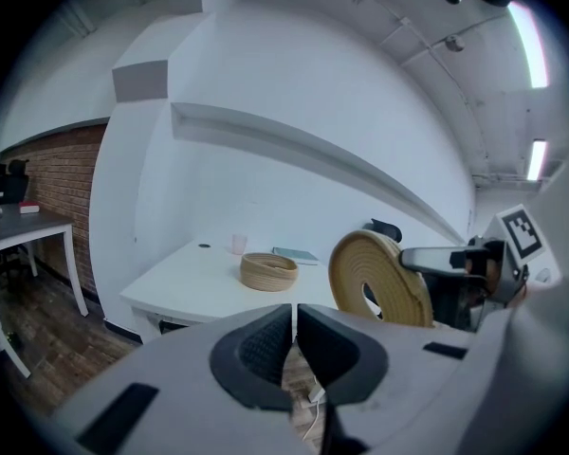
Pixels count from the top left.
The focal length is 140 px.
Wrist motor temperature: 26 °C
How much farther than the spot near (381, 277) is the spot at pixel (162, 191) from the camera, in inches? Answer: The spot at pixel (162, 191) is farther by 20.6 inches.
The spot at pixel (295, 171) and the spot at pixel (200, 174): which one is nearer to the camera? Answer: The spot at pixel (200, 174) is the nearer one.
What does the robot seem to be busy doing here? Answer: Handling a round woven item
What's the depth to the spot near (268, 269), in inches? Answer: The spot near (268, 269) sits about 16.9 inches away.
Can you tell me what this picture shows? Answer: A wide-angle view of a white-walled room where a robot gripper holds a round tan woven object near a white table with a woven basket, a cup and a book-like item on it.
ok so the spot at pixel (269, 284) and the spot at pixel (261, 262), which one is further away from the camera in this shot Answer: The spot at pixel (261, 262).
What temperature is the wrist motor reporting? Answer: The wrist motor is at 26 °C.
